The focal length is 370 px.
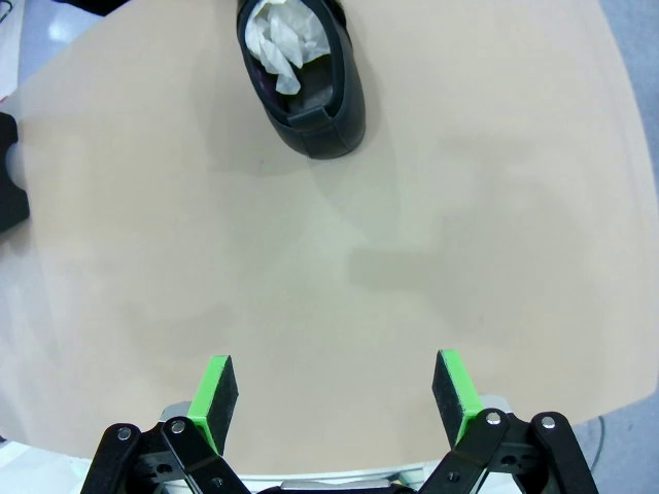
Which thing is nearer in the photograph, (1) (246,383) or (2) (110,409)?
(1) (246,383)

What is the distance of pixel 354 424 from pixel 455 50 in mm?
372

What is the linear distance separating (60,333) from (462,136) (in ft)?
1.797

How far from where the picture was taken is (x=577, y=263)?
29.3cm

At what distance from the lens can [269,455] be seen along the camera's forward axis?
38.1 centimetres

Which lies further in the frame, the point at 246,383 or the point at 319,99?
the point at 246,383

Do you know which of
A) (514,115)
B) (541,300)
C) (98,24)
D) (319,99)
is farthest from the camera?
(98,24)

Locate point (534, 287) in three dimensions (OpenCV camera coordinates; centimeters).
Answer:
(18.7, 2.9, 30.4)

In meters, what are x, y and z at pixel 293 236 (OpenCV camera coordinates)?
(-0.032, -0.018, 0.336)

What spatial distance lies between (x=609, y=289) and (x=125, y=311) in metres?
0.518

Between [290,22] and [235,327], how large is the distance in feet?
0.924

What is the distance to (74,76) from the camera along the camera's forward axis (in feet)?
1.163

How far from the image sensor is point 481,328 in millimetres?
319

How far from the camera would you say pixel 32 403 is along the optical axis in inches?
18.39

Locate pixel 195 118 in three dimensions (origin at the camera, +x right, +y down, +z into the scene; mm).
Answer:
(-132, -135, 335)

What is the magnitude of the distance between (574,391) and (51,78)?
736mm

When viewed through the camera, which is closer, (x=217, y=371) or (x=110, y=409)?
(x=217, y=371)

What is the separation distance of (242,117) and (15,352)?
55.0 centimetres

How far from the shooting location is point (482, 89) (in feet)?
0.937

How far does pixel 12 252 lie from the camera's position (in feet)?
1.370

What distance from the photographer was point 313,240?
33.4 cm

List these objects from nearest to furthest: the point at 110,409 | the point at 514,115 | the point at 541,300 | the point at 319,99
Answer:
the point at 319,99 → the point at 514,115 → the point at 541,300 → the point at 110,409

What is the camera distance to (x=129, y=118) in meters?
0.348
